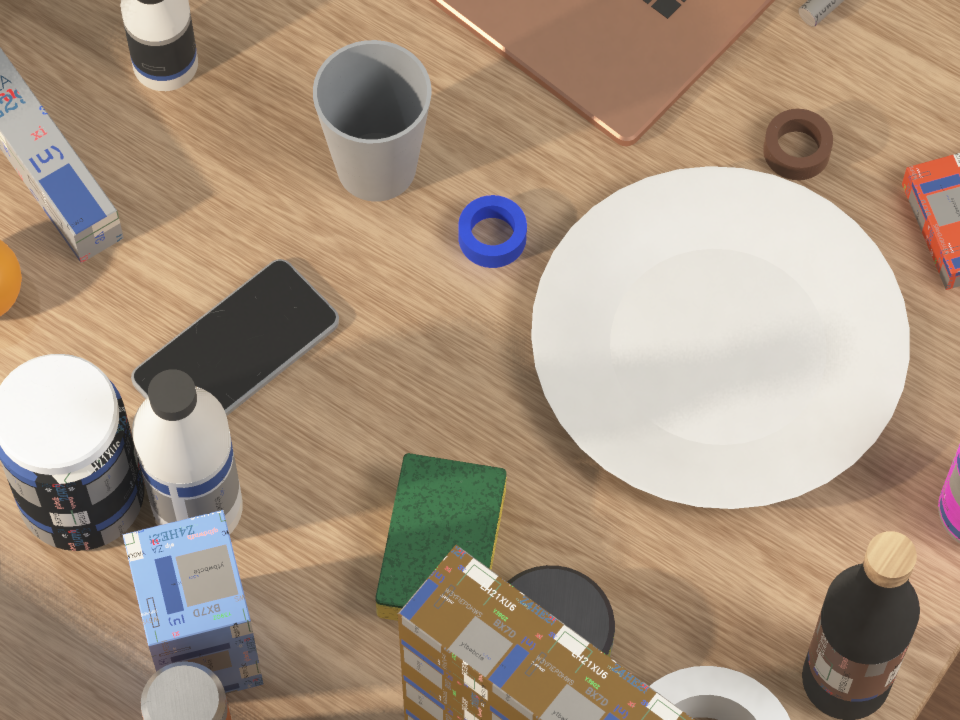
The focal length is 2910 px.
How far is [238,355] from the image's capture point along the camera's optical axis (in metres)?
2.05

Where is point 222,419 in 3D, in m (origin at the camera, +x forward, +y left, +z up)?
(1.882, 0.166, -0.038)

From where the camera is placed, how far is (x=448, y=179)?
211.7 cm

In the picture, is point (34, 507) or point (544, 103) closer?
point (34, 507)

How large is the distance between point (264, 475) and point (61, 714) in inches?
8.52

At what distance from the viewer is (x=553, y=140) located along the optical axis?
2.13 metres

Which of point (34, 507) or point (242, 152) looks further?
point (242, 152)

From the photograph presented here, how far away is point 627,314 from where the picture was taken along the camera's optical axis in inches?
81.38

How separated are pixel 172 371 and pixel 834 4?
0.62m

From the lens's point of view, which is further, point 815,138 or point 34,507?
point 815,138

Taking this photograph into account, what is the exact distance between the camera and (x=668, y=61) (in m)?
2.15

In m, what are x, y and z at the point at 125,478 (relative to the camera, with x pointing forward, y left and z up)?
(1.935, 0.236, -0.079)

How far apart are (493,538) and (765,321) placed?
0.26 m

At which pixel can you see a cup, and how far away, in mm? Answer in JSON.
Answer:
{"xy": [373, 108], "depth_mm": 2103}

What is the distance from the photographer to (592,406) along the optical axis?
6.650ft

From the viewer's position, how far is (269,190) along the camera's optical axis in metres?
2.11

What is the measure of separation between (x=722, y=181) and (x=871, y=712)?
0.40 meters

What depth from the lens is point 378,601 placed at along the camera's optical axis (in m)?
1.95
